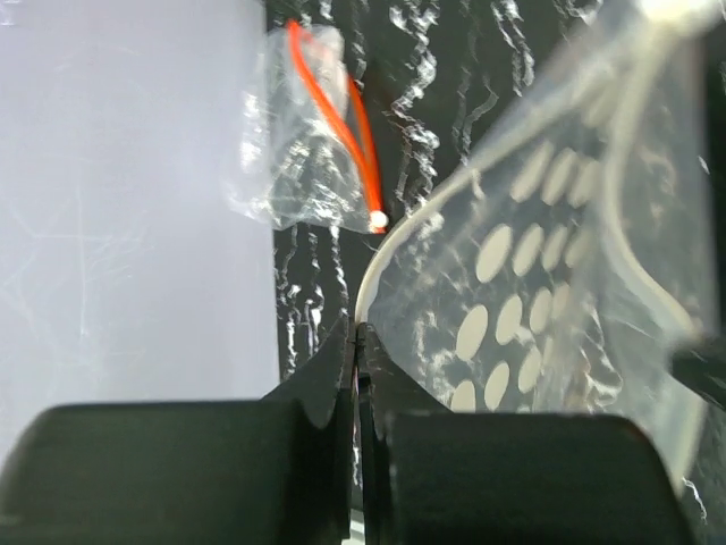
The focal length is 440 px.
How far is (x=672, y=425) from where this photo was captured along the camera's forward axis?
31.6 centimetres

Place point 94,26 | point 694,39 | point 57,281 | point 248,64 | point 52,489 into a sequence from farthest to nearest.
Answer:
1. point 248,64
2. point 94,26
3. point 57,281
4. point 694,39
5. point 52,489

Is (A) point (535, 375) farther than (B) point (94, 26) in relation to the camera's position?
No

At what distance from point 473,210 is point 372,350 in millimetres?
323

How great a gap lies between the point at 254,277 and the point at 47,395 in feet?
0.866

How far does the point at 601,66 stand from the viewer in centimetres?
34.7

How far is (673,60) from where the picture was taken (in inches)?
12.52

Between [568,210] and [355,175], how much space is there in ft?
0.671

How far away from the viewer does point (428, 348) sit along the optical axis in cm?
44.1

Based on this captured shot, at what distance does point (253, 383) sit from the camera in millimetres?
601

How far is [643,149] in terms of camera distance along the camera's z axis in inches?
12.95

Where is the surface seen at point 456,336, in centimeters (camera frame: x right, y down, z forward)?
(8.8, 5.7, 42.3)

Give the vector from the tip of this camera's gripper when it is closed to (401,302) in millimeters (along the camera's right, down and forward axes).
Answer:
(40, 8, 312)

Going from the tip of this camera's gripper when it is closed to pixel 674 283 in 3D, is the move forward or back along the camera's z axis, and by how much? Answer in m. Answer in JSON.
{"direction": "forward", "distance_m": 0.167}

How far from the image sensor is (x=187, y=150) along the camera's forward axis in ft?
1.805

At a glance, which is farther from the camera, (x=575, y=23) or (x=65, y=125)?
(x=65, y=125)

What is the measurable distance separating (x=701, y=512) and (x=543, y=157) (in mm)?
286

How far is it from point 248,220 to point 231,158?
8.6 centimetres

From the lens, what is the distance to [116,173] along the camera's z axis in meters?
0.483

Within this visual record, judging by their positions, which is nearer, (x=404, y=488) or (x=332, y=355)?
(x=404, y=488)

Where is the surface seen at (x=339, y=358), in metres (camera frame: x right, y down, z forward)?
(-0.006, 0.020, 0.108)

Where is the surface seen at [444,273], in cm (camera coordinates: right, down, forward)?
(7.7, -0.4, 43.0)

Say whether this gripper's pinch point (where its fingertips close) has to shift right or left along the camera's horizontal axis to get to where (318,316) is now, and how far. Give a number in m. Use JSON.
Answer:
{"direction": "left", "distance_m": 0.054}

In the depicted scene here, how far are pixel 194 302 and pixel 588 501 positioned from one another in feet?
1.848

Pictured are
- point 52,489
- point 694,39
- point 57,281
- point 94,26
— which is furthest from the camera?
point 94,26

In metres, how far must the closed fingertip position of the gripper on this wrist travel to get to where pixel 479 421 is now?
0.116

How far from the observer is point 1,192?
15.94 inches
